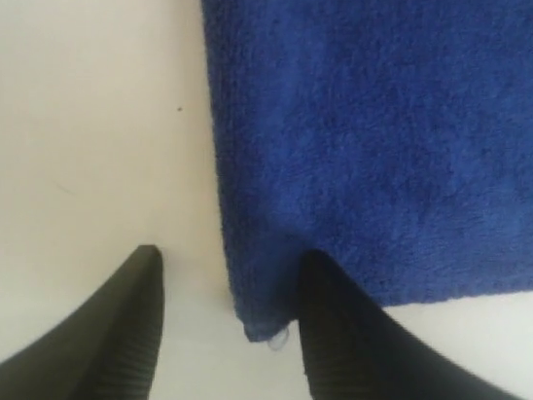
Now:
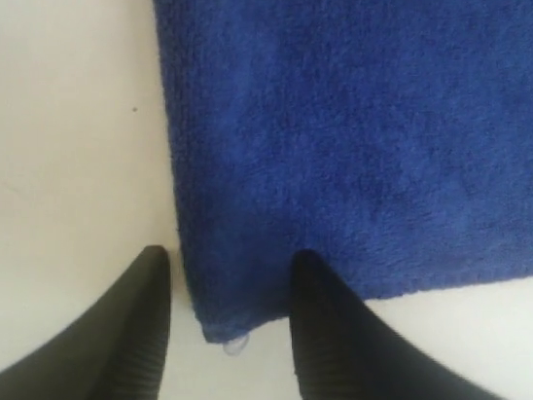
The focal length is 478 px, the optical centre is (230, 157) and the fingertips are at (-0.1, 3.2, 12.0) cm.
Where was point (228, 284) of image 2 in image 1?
[272, 284]
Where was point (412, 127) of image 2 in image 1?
[464, 127]
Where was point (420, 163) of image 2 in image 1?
[471, 165]
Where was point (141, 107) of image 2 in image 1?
[186, 107]
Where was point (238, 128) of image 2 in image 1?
[284, 128]
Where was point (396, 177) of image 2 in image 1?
[446, 179]
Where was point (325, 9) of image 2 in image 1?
[375, 5]
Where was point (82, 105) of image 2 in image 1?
[127, 105]
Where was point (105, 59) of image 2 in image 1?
[151, 59]
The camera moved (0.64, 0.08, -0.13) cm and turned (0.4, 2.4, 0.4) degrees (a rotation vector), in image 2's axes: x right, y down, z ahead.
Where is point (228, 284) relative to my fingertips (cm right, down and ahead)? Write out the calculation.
In image 1: (272, 284)
Lens distortion: small
Corrected for the turn = (272, 284) rotated by (-0.4, -2.4, -0.4) degrees = (253, 287)
Parallax in x = 253 − 228 = 25 px
Pixels from centre = 253 − 230 = 23 px
Depth = (focal length × move right − pixels from centre × move ahead) ÷ parallax = (478 × 0.64 − 23 × (-0.13)) ÷ 25 = (305.92 − (-2.99)) ÷ 25 = 308.91 ÷ 25 = 12.4 cm
Right of the camera = (x − centre x) × depth ÷ focal length = (228 − 230) × 12.4 ÷ 478 = -0.1 cm
Down from the camera = (y − centre y) × depth ÷ focal length = (284 − 157) × 12.4 ÷ 478 = 3.3 cm
From the fingertips = (right, down, depth) − fingertips = (-0.1, 3.3, 12.4) − (-0.1, 3.2, 12.0) = (0.0, 0.1, 0.4) cm
Is that point where the fingertips would close? yes
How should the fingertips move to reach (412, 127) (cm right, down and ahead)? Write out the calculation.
In image 1: (464, 127)
Lens distortion: small
Corrected for the turn = (464, 127) rotated by (-0.4, -2.4, -0.4) degrees = (439, 129)
Parallax in x = 439 − 412 = 27 px
Pixels from centre = 439 − 230 = 209 px
Depth = (focal length × move right − pixels from centre × move ahead) ÷ parallax = (478 × 0.64 − 209 × (-0.13)) ÷ 27 = (305.92 − (-27.17)) ÷ 27 = 333.09 ÷ 27 = 12.3 cm
Right of the camera = (x − centre x) × depth ÷ focal length = (412 − 230) × 12.3 ÷ 478 = 4.7 cm
Down from the camera = (y − centre y) × depth ÷ focal length = (127 − 157) × 12.3 ÷ 478 = -0.8 cm
From the fingertips = (right, down, depth) − fingertips = (4.7, -0.8, 12.3) − (-0.1, 3.2, 12.0) = (4.8, -4.0, 0.3) cm
Is that point where the fingertips would close? no
